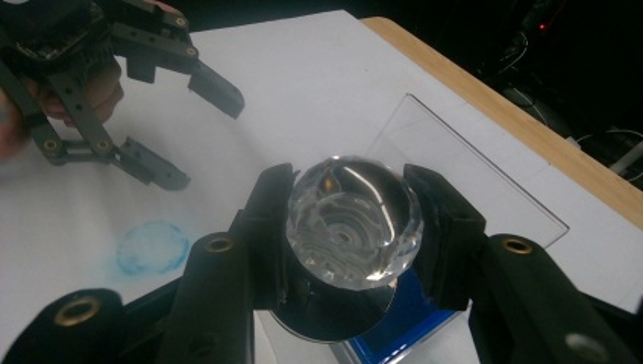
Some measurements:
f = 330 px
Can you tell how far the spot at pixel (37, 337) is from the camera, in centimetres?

Close to 5.1 centimetres.

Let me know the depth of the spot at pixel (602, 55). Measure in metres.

Roughly 1.419 metres from the viewpoint.

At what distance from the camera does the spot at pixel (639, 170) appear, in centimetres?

It's about 131.7 centimetres away.

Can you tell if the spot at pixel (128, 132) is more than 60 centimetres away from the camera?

no

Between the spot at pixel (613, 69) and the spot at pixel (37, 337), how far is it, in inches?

75.6 inches or so.

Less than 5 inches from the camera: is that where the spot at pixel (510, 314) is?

yes

